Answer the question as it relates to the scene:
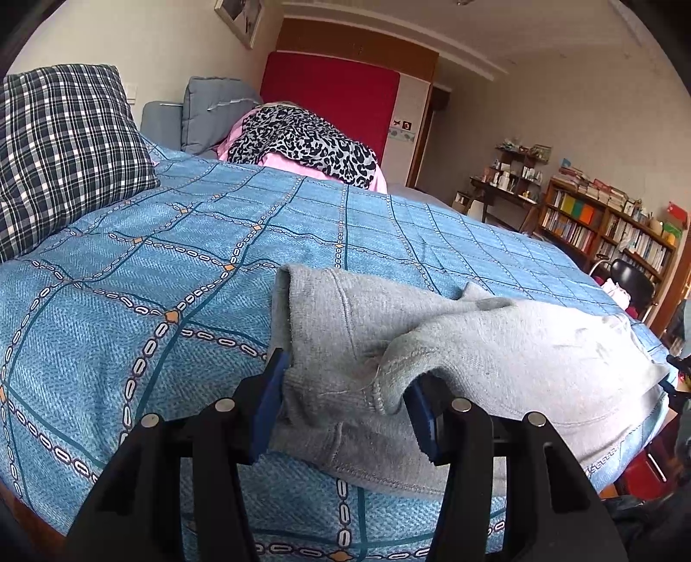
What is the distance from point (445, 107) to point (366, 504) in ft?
20.80

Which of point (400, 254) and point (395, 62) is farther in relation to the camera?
point (395, 62)

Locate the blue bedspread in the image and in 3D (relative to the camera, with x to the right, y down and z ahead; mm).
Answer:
(151, 268), at (-202, -17, 228)

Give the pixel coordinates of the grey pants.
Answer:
(454, 346)

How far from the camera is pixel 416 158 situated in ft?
12.86

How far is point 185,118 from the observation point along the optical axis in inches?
37.22

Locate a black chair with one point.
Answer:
(635, 281)

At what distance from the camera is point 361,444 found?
12.4cm

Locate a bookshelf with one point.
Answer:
[605,225]

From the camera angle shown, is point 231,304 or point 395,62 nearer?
point 231,304

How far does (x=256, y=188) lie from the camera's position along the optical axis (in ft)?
1.95

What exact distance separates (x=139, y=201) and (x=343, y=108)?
351.4cm

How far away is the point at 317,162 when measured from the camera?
105.1 cm

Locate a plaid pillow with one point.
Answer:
[65, 151]

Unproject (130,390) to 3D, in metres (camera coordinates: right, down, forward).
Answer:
(-0.119, 0.059, 0.105)

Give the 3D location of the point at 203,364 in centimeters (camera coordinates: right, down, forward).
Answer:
(-8.6, 5.0, 14.4)

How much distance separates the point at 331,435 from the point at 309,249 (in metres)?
0.28

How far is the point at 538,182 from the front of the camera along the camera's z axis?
2423 mm

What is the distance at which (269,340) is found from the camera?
7.38 inches

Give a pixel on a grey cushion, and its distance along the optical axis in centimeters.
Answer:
(212,113), 103.8 centimeters

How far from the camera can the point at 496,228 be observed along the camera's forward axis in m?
0.86

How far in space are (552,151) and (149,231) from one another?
3.75 metres
